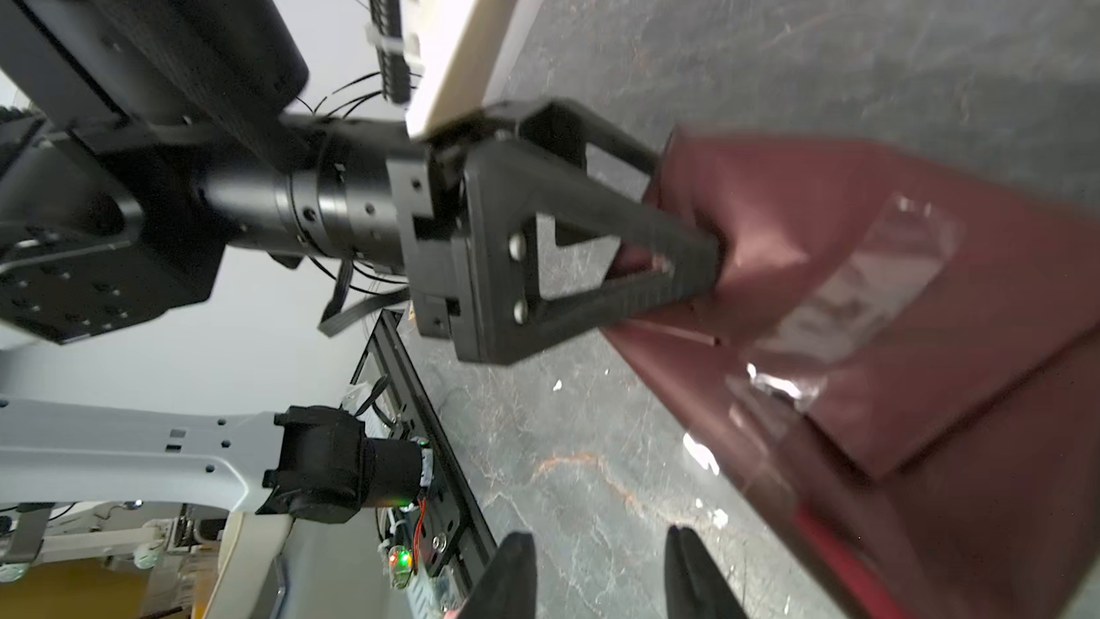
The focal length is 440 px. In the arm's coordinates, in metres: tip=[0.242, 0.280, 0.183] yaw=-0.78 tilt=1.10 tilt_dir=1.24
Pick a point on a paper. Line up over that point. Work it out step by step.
Paper: pixel (971, 315)
Spot straight below the gripper: (834, 546)
Gap right in the picture ≈ 0.074 m
Gap up in the picture ≈ 0.041 m
Picture right, in the arm's axes = (cos(yaw), sin(yaw)) = (cos(-0.78), sin(-0.78)) = (0.711, -0.703)
Picture up, in the arm's axes = (-sin(yaw), cos(yaw)) = (0.703, 0.711)
Move = gap right × picture right + gap up × picture up = 0.074 × (0.711, -0.703) + 0.041 × (0.703, 0.711) = (0.081, -0.023) m
Target = tip + move = (0.242, 0.280) + (0.081, -0.023) = (0.323, 0.257) m
Distance to move = √(0.081² + (-0.023)²) = 0.084 m
Lined up before moving (within 0.02 m)? 0.084 ≥ 0.02, so no
